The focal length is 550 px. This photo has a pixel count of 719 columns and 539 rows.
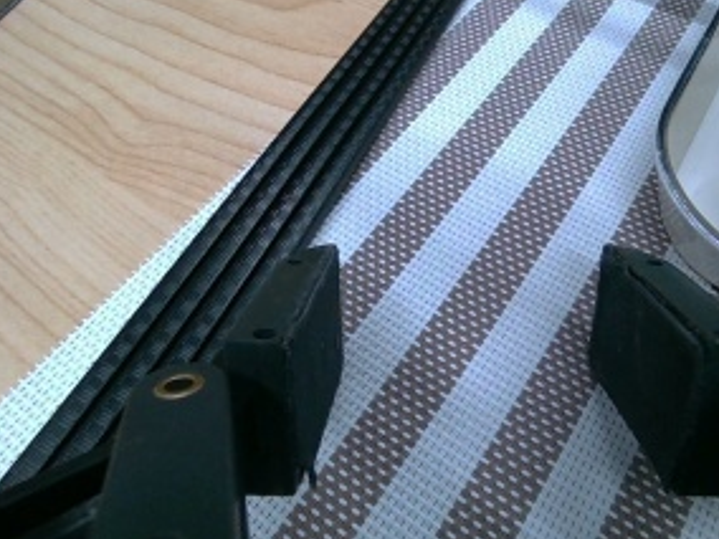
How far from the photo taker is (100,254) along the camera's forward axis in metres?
0.130

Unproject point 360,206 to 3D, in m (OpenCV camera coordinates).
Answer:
(0.001, -0.015, 0.128)

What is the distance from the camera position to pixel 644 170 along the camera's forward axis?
0.124m

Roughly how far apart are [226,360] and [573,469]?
64 mm

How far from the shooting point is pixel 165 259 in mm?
126

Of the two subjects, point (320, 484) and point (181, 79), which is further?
point (181, 79)

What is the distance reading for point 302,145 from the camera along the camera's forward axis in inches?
5.31

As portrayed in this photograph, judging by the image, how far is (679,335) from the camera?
2.55 inches

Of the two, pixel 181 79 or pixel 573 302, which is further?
pixel 181 79

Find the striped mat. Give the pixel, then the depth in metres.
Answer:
[484,272], 0.115 metres

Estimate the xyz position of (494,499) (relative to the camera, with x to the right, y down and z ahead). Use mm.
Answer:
(24, 40, 93)

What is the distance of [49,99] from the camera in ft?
0.518

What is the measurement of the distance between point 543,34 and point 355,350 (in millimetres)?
107

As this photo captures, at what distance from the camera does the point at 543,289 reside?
11.2 cm

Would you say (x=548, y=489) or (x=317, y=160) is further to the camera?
(x=317, y=160)

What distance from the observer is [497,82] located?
144 mm

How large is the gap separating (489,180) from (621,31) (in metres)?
0.068
